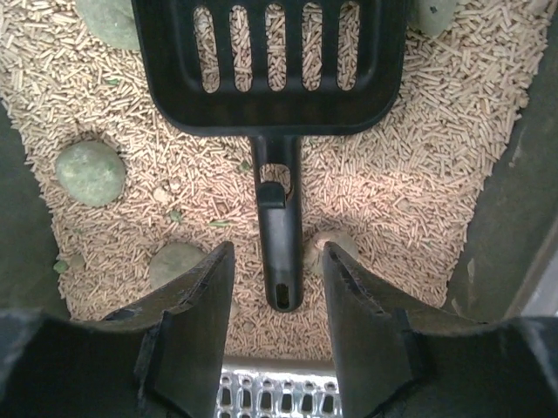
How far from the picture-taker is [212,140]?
174 millimetres

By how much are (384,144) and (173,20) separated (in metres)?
0.108

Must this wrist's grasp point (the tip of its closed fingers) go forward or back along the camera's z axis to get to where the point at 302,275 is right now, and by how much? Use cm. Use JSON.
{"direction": "forward", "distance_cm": 4.2}

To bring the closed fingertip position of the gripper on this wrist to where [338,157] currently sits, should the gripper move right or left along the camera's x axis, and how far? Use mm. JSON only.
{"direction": "right", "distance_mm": 30}

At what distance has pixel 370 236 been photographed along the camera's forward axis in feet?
0.620

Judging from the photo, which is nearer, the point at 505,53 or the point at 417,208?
the point at 505,53

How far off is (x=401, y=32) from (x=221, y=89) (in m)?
0.081

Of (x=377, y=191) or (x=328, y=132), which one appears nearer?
(x=328, y=132)

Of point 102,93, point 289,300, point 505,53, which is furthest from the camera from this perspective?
point 289,300

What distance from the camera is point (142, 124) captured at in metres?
0.170

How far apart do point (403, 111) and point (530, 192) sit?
0.060 m

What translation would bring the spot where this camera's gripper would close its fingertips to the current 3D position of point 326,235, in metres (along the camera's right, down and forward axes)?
(0.026, -0.002, 0.035)

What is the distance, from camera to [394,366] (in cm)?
5.9

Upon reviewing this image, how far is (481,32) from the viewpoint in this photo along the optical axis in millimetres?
129

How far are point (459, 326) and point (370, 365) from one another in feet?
0.066

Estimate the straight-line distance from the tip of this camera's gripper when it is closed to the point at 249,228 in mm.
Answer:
47

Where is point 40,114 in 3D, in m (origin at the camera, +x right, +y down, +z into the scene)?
(-0.118, -0.046, 0.165)

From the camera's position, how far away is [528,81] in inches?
5.24

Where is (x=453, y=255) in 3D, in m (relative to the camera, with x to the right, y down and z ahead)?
(0.091, 0.025, 0.180)

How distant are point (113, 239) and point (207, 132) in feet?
0.312

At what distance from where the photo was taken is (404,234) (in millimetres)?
184

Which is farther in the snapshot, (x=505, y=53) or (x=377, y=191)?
(x=377, y=191)

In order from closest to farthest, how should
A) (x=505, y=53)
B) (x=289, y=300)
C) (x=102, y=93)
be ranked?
(x=505, y=53)
(x=102, y=93)
(x=289, y=300)

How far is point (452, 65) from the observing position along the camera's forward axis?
0.137 meters

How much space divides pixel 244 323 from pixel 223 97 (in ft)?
0.443

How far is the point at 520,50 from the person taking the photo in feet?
0.420

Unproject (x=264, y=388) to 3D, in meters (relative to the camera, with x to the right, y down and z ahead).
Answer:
(-0.008, 0.088, 0.166)
